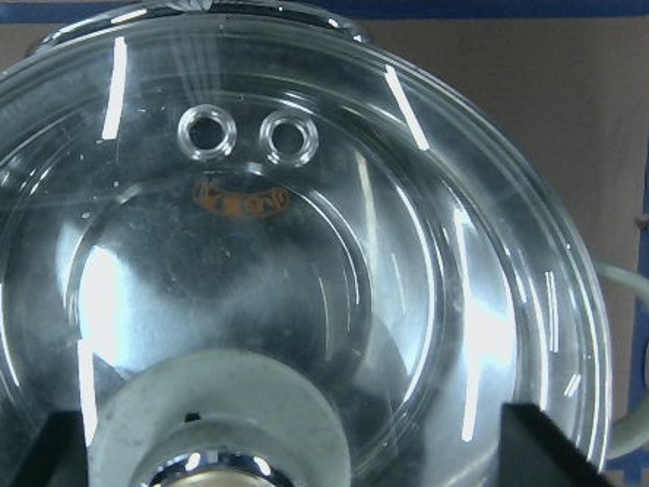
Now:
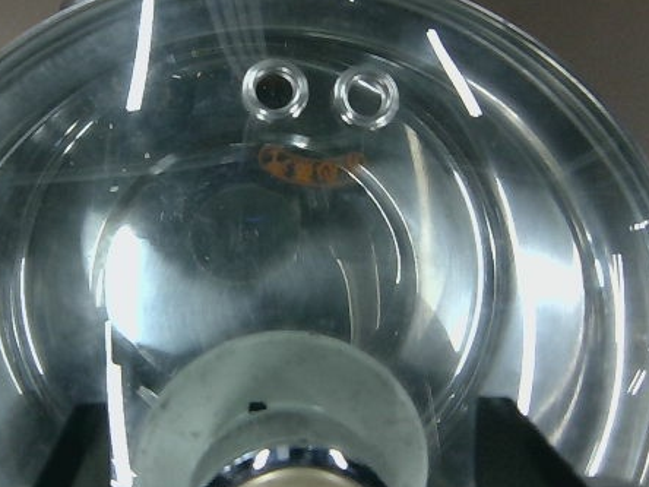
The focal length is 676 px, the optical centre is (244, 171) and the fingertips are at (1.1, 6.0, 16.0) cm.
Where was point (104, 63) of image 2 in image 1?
[60, 107]
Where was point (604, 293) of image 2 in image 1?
[528, 313]
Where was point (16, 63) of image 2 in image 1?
out of view
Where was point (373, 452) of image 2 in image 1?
[297, 458]
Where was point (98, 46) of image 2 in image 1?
[54, 92]
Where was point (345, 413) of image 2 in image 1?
[273, 423]
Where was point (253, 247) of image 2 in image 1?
[217, 269]
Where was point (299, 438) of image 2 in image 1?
[221, 444]
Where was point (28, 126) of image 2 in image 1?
out of view
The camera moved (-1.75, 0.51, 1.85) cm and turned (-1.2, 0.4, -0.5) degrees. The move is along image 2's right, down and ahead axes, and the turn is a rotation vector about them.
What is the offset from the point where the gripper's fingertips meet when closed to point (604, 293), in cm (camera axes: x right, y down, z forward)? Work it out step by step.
In image 1: (528, 313)
Lens distortion: small
Corrected for the turn = (528, 313) rotated by (1.2, -0.4, 0.5) degrees = (520, 300)
Shift in x = 520 - 604 = -84 px
Pixels from centre = 520 - 244 = 276 px
Depth = (focal length · move right - pixels from centre · move ahead) / shift = (676 · (-1.75) - 276 · 1.85) / (-84) = (-1183 - 510.6) / (-84) = -1693.6 / (-84) = 20.2 cm
Right of the camera = (x - centre x) · depth / focal length = (604 - 244) · 20.2 / 676 = 10.8 cm
Down from the camera = (y - centre y) · depth / focal length = (293 - 171) · 20.2 / 676 = 3.6 cm
Offset = (right, down, depth) - fingertips = (10.8, 3.6, 20.2) - (1.1, 6.0, 16.0) = (9.7, -2.4, 4.2) cm
Would closing now pinch that exact spot? no
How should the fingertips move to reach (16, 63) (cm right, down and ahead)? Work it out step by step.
In image 1: out of view, so can't triangulate
Estimated depth ≈ 17.3 cm
Right of the camera = (x - centre x) · depth / focal length = (16 - 244) · 17.3 / 676 = -5.8 cm
Down from the camera = (y - centre y) · depth / focal length = (63 - 171) · 17.3 / 676 = -2.8 cm
Offset = (right, down, depth) - fingertips = (-5.8, -2.8, 17.3) - (1.1, 6.0, 16.0) = (-6.9, -8.8, 1.3) cm
Would closing now pinch that exact spot? no
